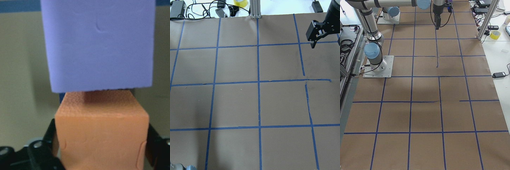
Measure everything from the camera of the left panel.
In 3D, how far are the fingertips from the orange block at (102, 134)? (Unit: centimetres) 5.3 centimetres.
